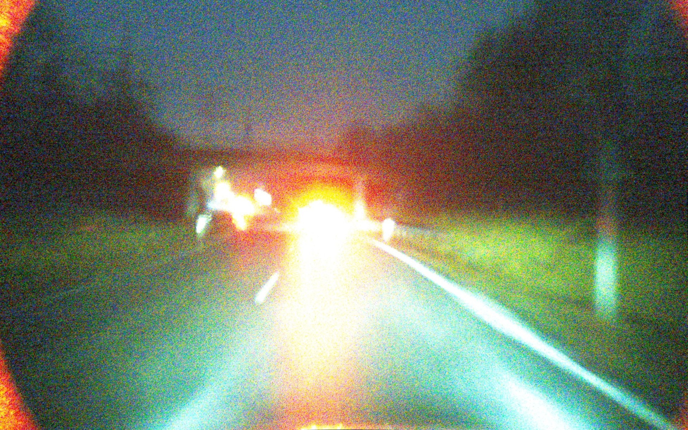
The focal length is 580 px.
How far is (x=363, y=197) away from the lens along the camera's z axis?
2357 inches

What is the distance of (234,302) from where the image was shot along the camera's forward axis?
9748mm

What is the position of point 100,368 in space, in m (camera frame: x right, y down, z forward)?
(-2.46, 1.48, 5.72)

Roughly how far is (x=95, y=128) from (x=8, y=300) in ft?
102

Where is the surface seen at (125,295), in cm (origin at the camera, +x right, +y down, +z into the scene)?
(-410, 146, 1061)

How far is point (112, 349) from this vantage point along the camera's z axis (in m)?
6.57

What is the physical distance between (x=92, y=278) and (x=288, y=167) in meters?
38.4

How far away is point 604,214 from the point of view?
56.3 ft

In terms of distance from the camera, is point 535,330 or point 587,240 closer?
point 535,330

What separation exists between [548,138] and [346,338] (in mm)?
16794

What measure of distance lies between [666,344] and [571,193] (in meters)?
13.1

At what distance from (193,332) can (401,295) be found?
4444 millimetres

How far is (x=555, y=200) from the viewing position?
2134cm

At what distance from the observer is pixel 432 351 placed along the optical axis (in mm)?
6403

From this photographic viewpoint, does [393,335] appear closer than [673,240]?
Yes

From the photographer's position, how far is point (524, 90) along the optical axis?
23.4 metres

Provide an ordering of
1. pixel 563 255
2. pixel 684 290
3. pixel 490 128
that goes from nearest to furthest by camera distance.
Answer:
1. pixel 684 290
2. pixel 563 255
3. pixel 490 128

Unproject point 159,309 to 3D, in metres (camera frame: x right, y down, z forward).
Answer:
(-3.00, 1.47, 9.12)

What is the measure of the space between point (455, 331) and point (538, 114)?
17.1 m

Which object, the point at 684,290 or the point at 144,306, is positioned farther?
the point at 684,290

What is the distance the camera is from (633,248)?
13142mm

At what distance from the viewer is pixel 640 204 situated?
1594cm

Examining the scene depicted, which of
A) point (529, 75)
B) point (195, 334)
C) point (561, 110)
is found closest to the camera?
point (195, 334)
